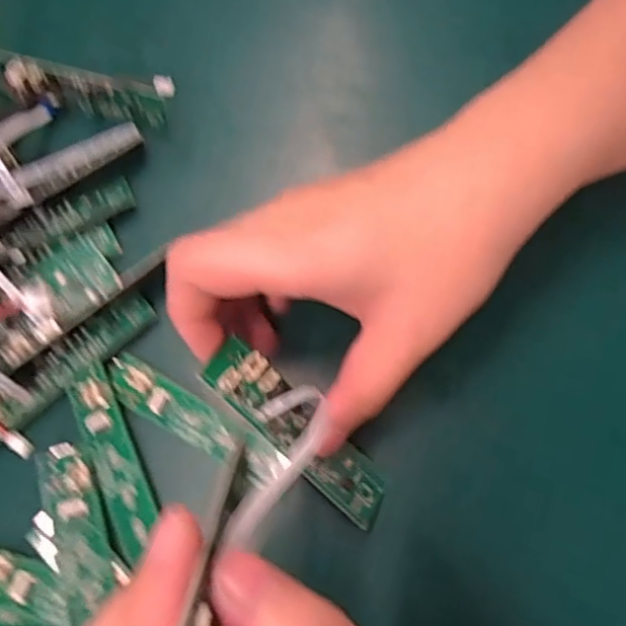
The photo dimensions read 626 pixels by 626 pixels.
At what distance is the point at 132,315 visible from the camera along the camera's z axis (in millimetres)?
253

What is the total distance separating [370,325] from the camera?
0.643 feet

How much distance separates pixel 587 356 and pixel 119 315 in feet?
0.662

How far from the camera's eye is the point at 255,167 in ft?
0.926

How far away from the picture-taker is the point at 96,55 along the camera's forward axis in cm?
29.9

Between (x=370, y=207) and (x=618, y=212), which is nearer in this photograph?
(x=370, y=207)

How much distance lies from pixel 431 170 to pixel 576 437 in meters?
0.136

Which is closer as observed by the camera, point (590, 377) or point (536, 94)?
point (536, 94)

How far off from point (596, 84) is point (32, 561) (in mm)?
264

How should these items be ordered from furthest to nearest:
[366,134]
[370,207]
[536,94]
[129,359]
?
[366,134] > [129,359] > [536,94] > [370,207]

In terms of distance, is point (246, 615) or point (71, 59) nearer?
point (246, 615)

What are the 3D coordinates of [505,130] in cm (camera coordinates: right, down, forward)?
(6.6, -6.3, 19.8)

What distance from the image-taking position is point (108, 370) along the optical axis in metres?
0.248

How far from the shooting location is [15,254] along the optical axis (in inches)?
10.13

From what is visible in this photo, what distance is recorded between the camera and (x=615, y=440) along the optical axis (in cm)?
24.9

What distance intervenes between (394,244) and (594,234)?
132 mm

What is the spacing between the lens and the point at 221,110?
11.32 inches

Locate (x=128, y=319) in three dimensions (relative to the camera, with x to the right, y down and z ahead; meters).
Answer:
(-0.076, 0.002, 0.252)

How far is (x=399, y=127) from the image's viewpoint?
275 millimetres

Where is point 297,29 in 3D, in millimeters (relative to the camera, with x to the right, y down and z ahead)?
(-8, -144, 298)

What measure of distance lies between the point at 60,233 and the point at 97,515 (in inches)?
4.64

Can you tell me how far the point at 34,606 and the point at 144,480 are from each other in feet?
0.177

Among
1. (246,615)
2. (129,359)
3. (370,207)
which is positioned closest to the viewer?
(246,615)
